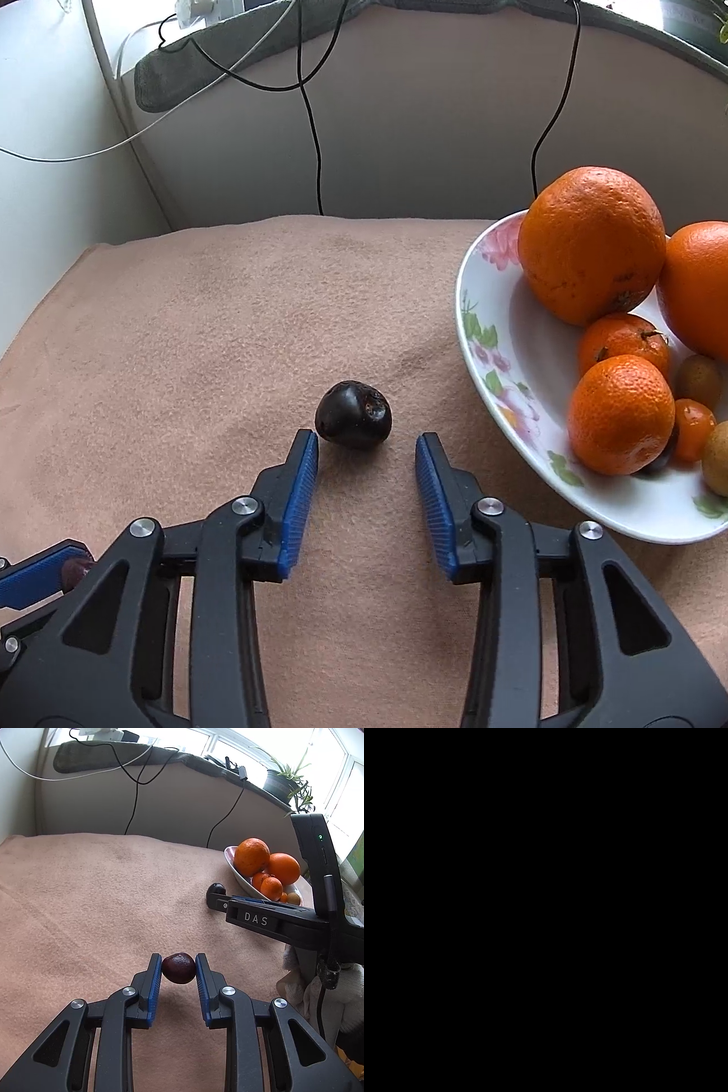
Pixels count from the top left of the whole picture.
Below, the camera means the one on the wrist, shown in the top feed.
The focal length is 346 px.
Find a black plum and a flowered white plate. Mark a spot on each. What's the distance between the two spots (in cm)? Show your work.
Black plum: pixel (355, 415), depth ≈ 11.4 cm
Flowered white plate: pixel (479, 346), depth ≈ 11.6 cm
Offset across the image ≈ 4.8 cm
Depth offset = 11.6 - 11.4 = 0.2 cm
Total distance = √(offset across the image² + depth offset²) = √(4.8² + 0.2²) = 4.8 cm
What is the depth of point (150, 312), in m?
0.20
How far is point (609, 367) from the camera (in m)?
0.08
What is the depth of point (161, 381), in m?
0.17
